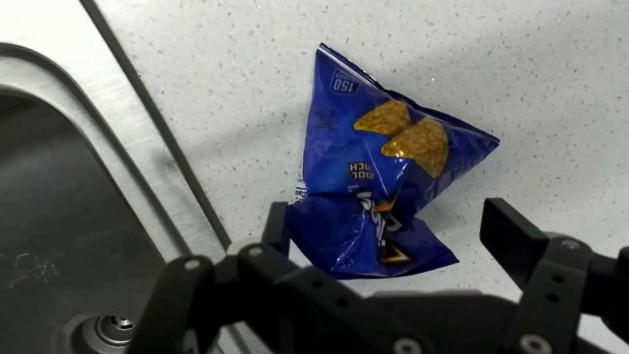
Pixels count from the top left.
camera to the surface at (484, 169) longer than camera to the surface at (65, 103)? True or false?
True.

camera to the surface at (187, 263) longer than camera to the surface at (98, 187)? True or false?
False.

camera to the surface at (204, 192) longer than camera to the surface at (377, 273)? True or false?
True.

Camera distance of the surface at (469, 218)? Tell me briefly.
Around 29.7 centimeters.

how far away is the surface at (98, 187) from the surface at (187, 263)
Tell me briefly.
About 31.7 centimeters.

